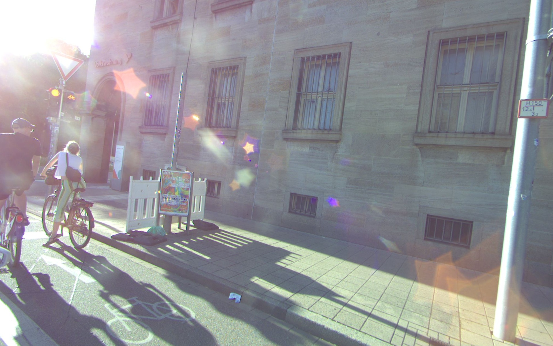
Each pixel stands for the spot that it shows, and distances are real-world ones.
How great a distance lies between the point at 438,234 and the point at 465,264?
0.71m

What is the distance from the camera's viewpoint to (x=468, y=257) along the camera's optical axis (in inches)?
221

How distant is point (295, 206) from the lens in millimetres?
7905

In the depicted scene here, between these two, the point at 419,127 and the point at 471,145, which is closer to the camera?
the point at 471,145

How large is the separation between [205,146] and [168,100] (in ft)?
8.65

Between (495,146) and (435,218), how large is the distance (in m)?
1.73

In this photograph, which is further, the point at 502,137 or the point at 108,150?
the point at 108,150

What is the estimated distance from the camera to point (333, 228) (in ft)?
23.2

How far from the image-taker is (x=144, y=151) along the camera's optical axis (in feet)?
36.9

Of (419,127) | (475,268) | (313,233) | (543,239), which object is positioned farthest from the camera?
(313,233)

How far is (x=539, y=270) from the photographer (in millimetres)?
5025

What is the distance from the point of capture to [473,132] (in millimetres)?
5749

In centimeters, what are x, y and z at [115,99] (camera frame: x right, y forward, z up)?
(-833, 1455, 402)

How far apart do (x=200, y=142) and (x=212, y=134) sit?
25.0 inches

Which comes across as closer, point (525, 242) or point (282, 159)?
point (525, 242)

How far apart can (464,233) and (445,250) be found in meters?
0.51

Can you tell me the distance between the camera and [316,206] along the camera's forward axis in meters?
7.56

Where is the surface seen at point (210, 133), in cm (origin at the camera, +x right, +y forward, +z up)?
(-218, 930, 148)

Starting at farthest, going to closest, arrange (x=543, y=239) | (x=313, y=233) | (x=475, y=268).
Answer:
(x=313, y=233) → (x=475, y=268) → (x=543, y=239)

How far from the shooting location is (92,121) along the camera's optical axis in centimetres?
1363

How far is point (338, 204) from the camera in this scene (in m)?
7.05

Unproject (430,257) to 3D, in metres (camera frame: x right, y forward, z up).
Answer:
(3.20, 5.95, -1.54)

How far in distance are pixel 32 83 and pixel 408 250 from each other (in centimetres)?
4486
